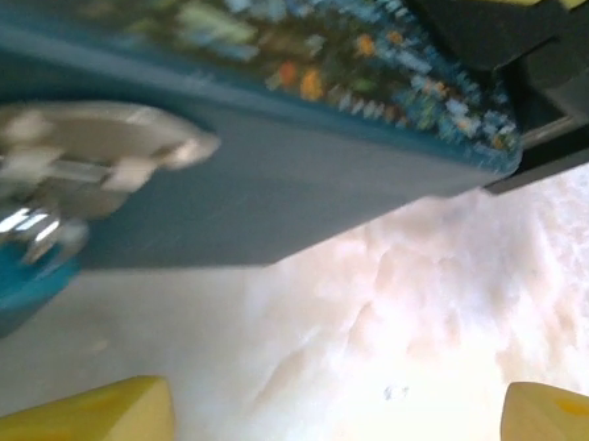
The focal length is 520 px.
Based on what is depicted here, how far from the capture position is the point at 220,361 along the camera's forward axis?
0.417 feet

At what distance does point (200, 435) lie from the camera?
0.117 meters

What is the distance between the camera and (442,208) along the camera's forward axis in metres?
0.229

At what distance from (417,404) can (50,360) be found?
0.382 feet

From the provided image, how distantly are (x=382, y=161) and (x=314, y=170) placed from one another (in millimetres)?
10

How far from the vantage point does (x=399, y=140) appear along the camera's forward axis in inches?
2.82

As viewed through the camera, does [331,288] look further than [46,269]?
Yes

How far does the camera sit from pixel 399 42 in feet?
0.251

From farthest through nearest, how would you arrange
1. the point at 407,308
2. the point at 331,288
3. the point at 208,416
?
the point at 407,308 > the point at 331,288 > the point at 208,416

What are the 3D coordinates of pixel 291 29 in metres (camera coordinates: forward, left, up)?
(0.061, 0.000, 0.022)

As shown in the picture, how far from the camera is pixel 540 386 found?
3.32 inches

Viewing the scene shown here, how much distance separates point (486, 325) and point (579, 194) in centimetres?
23.1

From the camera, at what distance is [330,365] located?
15.1 cm

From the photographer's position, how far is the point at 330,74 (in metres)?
0.064

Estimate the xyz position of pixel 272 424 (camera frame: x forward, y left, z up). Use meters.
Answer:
(0.131, 0.005, -0.051)

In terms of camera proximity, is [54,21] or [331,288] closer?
[54,21]

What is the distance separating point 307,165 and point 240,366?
2.88 inches
